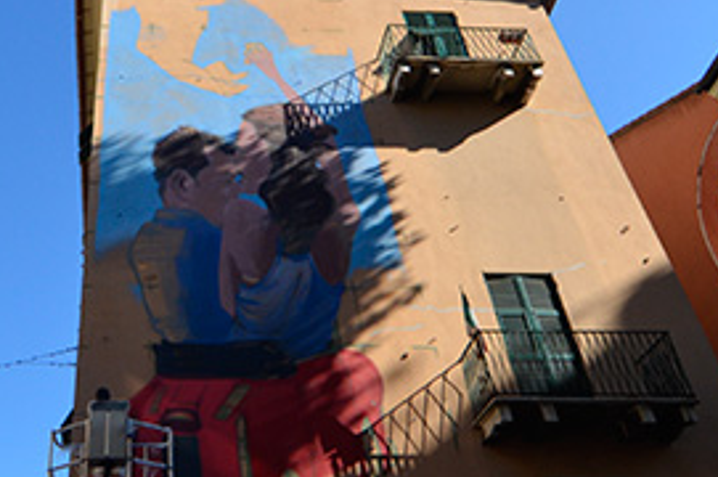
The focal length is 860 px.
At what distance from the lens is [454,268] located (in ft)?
55.9

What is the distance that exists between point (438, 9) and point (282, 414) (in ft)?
38.7

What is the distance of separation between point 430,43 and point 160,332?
30.7 feet

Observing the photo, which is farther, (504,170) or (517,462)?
(504,170)

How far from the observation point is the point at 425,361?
51.5 ft

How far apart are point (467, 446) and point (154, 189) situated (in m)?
7.30

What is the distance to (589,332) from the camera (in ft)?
52.8

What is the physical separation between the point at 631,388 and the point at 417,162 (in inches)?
227

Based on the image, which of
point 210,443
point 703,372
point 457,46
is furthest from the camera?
point 457,46

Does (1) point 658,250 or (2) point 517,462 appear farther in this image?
(1) point 658,250

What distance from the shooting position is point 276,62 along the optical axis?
19574mm

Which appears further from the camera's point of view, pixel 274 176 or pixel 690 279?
pixel 690 279

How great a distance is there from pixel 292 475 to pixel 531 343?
492cm

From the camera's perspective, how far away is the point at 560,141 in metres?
19.8

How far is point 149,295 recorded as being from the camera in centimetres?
1524

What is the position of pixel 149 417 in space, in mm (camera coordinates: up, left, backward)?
(-2887, 3401, -13789)

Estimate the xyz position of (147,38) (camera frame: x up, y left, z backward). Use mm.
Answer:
(4665, 4920, -19209)

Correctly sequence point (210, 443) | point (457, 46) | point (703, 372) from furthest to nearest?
1. point (457, 46)
2. point (703, 372)
3. point (210, 443)

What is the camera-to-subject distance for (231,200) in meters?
16.9

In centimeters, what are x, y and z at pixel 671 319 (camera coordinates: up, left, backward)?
(-137, -543, -1742)

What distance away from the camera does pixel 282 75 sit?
1940 centimetres

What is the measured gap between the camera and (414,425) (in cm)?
1493

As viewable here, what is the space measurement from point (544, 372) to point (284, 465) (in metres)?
4.71
